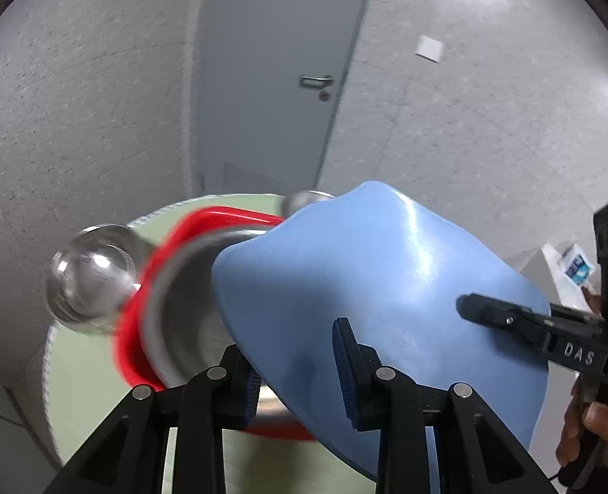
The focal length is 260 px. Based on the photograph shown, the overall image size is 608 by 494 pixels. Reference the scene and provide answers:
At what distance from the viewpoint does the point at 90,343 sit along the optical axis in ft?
0.729

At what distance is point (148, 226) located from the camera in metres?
0.380

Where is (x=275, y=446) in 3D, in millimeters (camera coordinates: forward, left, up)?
(214, 29, -213)

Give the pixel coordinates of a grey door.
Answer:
[273, 71]

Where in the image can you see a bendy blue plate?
(383, 300)

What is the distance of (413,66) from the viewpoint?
1.936ft

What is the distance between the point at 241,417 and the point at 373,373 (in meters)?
0.046

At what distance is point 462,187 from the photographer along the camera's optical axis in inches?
29.96

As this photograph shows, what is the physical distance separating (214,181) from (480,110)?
1.296 m

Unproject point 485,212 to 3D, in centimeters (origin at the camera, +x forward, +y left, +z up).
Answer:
(76.7, -66.5, 13.0)

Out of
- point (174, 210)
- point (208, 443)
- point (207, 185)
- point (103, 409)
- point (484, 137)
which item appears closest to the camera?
point (208, 443)

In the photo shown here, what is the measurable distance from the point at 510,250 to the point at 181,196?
1.867 m

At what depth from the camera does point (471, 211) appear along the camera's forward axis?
31.33 inches

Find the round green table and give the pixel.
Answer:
[86,391]

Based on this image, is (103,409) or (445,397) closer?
(445,397)

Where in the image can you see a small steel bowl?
(90, 275)

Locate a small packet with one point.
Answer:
(577, 268)

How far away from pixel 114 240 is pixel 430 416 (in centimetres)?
41.5

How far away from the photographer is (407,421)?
54mm

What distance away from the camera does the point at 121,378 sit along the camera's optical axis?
0.215 m

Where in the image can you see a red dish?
(165, 251)

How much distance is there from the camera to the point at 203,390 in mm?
66

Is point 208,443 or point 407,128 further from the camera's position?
point 407,128
